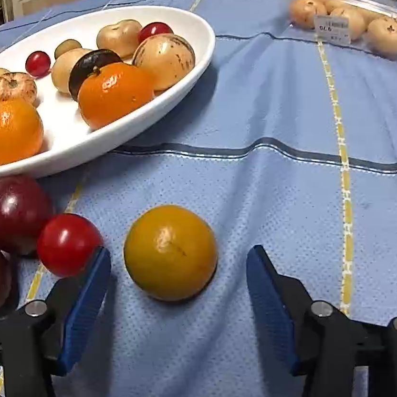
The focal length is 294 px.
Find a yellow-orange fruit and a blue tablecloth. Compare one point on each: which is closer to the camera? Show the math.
Yellow-orange fruit: pixel (170, 253), depth ≈ 10.1 cm
Blue tablecloth: pixel (396, 209), depth ≈ 12.6 cm
Depths: 10.1 < 12.6
Answer: yellow-orange fruit
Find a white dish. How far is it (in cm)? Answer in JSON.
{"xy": [67, 152], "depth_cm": 13.7}
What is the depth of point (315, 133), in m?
0.17
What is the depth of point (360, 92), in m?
0.19
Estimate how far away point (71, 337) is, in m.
0.07
